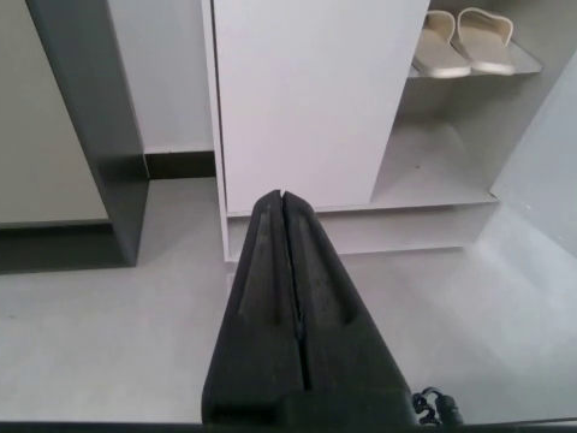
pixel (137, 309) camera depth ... 69.2cm
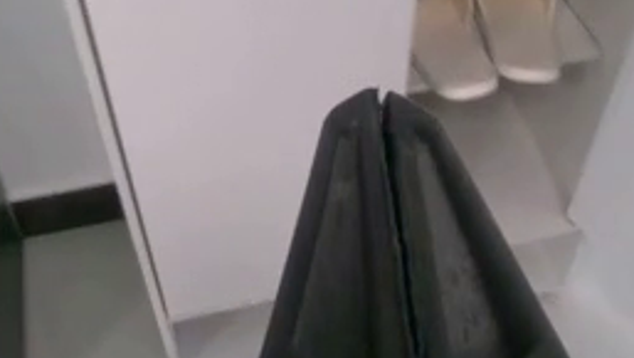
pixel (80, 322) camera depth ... 102.8cm
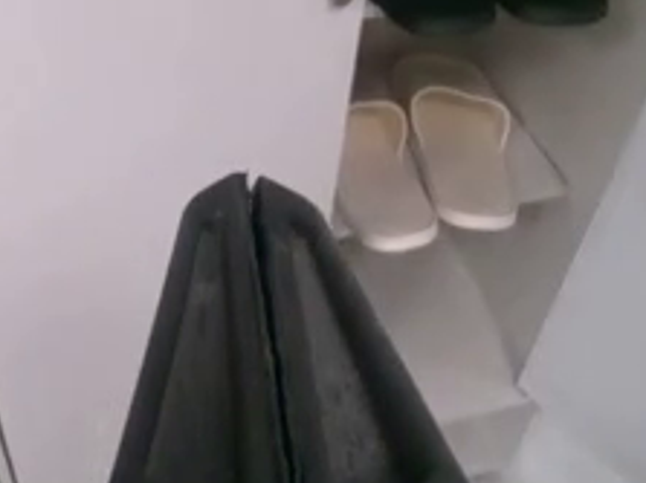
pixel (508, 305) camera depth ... 94.5cm
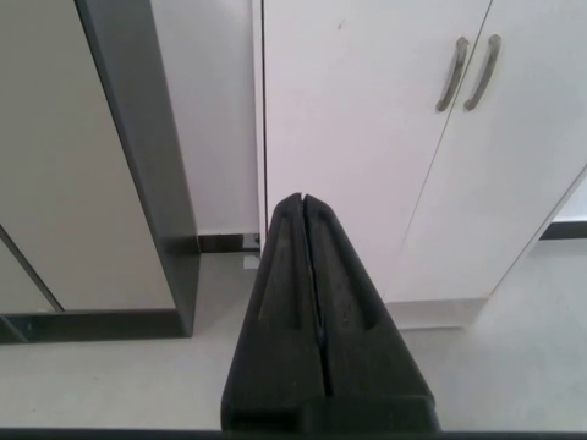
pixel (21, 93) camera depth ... 45.4cm
